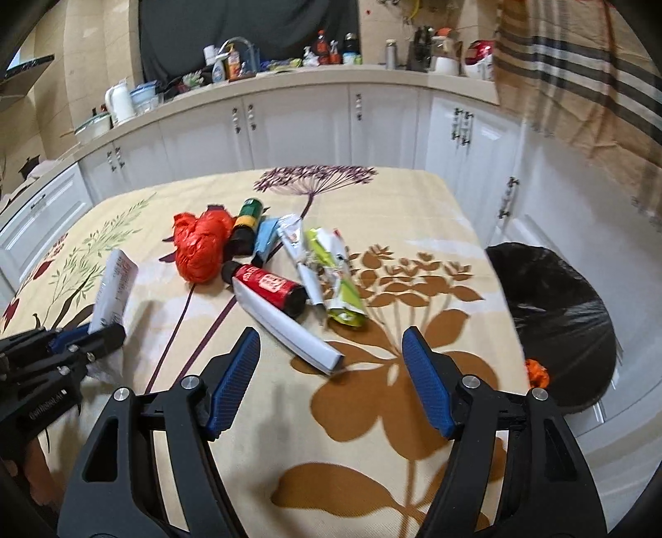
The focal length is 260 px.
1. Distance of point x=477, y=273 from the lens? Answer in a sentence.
The photo places point x=477, y=273 at a depth of 18.6 centimeters.
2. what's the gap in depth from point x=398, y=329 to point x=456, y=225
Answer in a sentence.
In this image, point x=456, y=225 is behind point x=398, y=329 by roughly 7.9 centimeters.
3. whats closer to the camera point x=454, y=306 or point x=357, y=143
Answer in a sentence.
Between point x=454, y=306 and point x=357, y=143, the one that comes first in depth is point x=454, y=306.
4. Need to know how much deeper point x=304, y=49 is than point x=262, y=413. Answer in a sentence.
The front-to-back separation from point x=262, y=413 back to point x=304, y=49 is 99.1 centimeters.
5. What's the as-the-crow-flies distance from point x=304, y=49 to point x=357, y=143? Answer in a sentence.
As the crow flies, point x=304, y=49 to point x=357, y=143 is 83.2 centimeters.
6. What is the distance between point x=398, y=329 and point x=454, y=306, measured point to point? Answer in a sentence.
A straight line from point x=398, y=329 to point x=454, y=306 would be 4.7 centimeters long.
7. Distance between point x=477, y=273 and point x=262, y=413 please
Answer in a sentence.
The distance from point x=477, y=273 to point x=262, y=413 is 18.8 centimeters.
